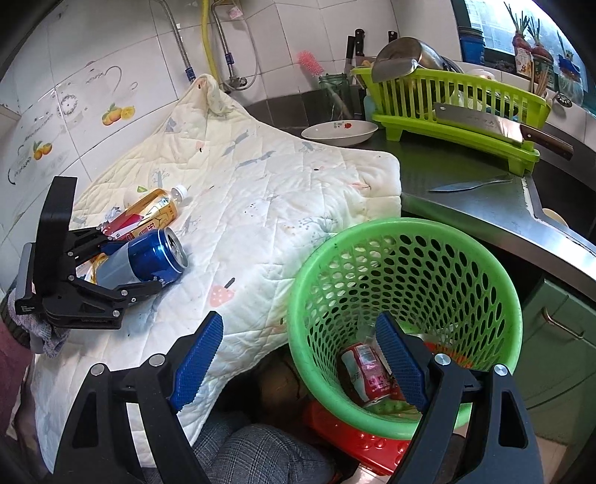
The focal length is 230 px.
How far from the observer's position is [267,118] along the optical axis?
722 mm

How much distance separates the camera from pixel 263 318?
24.4 centimetres

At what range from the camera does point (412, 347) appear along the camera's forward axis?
0.257 feet

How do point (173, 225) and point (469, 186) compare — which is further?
point (173, 225)

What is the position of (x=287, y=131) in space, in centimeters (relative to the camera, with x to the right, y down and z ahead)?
(-3.4, -40.9, 69.2)

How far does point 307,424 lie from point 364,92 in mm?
855

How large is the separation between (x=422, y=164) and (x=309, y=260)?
10.90 inches

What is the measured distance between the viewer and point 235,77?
541mm

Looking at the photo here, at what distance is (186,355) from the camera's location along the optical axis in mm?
75

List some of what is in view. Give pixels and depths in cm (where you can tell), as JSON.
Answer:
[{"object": "white plate", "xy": [339, 130], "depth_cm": 53.4}, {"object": "red can", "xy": [367, 373], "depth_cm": 31.7}, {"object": "knife", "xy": [465, 184], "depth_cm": 28.0}, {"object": "green dish rack", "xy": [459, 136], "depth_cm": 31.7}, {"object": "cleaver", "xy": [495, 124]}, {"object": "green basket", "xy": [405, 237], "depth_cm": 30.3}]

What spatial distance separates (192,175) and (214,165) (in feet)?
0.19

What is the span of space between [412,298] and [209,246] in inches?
13.27

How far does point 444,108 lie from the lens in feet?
0.97

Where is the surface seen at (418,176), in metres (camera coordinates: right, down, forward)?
(0.194, -0.123, 0.317)

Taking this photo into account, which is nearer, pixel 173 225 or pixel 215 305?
pixel 215 305

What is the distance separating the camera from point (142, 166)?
46.0 centimetres

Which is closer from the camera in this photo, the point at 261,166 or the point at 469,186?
the point at 469,186

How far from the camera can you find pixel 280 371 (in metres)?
0.69
